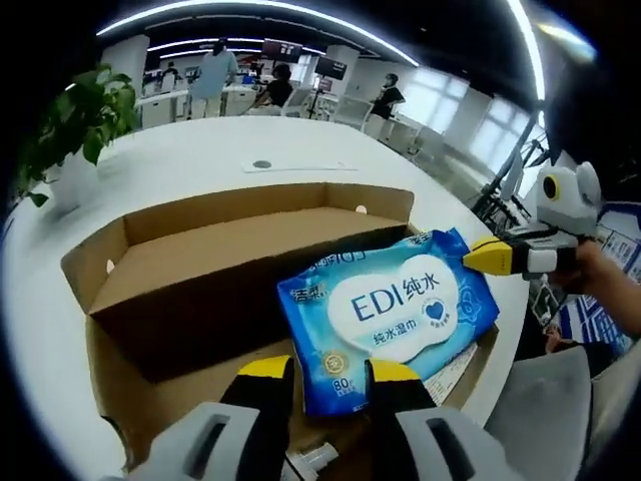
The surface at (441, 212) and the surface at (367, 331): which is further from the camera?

surface at (441, 212)

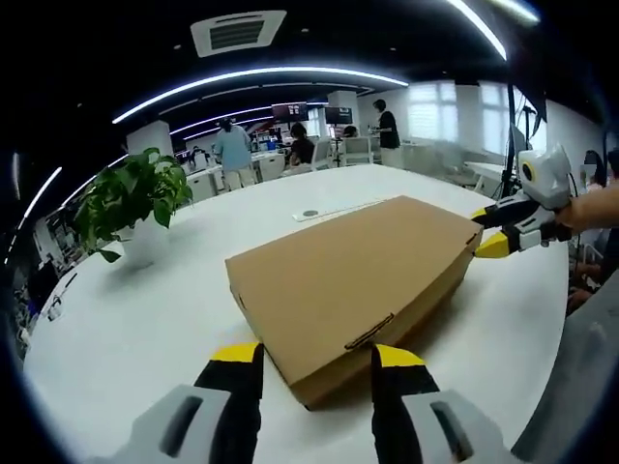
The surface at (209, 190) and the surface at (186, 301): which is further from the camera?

surface at (209, 190)

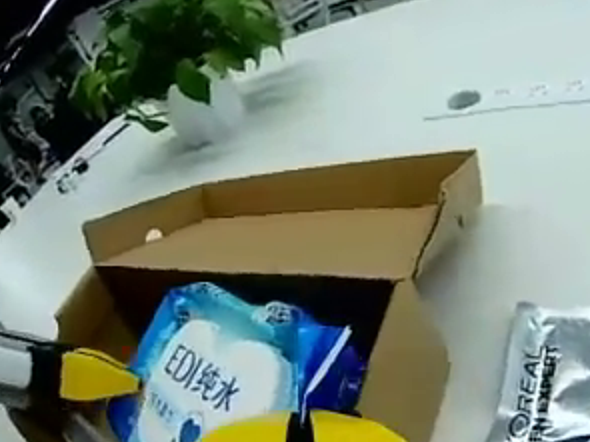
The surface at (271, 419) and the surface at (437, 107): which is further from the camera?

surface at (437, 107)

